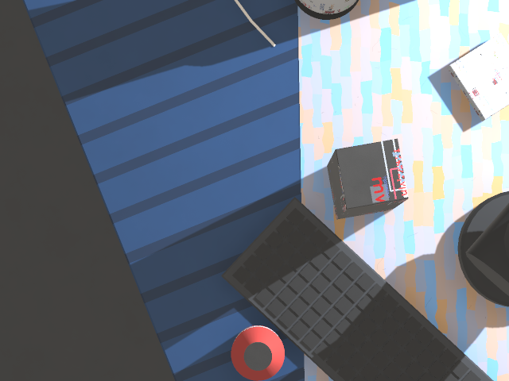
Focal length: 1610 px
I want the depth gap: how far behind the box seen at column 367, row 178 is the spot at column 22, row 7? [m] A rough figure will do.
0.8
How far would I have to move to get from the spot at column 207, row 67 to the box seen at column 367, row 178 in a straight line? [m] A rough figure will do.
0.3
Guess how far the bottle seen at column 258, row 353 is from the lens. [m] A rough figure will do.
1.7
